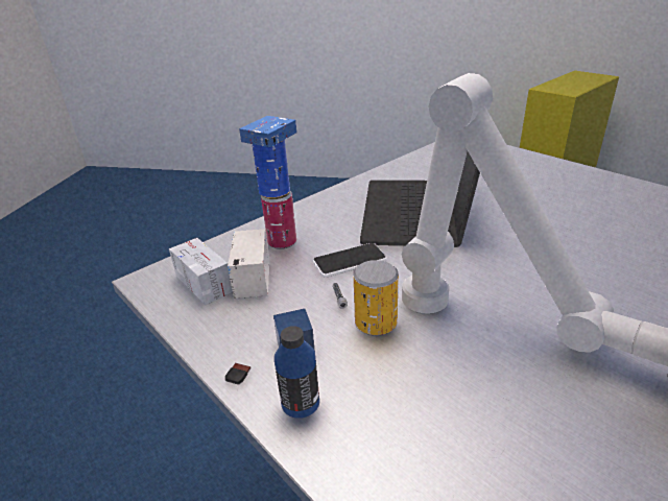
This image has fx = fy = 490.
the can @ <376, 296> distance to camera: 778 millimeters
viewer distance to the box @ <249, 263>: 896 millimeters
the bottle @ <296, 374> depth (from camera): 646 millimeters
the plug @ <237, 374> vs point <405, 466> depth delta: 136 millimeters
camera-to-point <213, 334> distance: 851 millimeters
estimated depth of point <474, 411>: 688 millimeters
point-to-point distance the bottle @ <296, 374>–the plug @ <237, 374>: 154 millimeters
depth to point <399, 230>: 1096 millimeters
